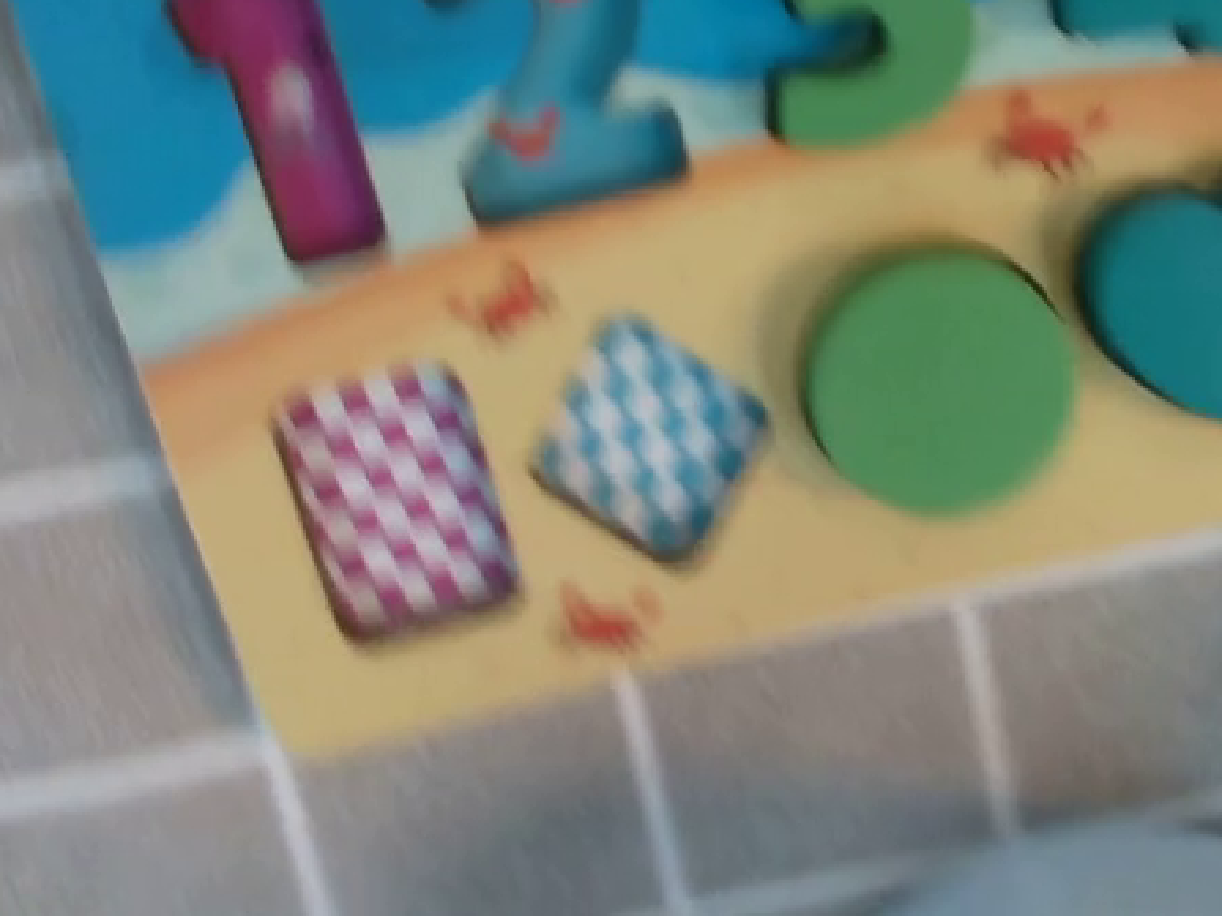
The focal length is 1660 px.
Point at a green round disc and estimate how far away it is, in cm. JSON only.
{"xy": [944, 378], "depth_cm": 20.5}
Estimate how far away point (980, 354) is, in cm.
20.5
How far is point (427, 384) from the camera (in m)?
0.209
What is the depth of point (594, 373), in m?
0.210
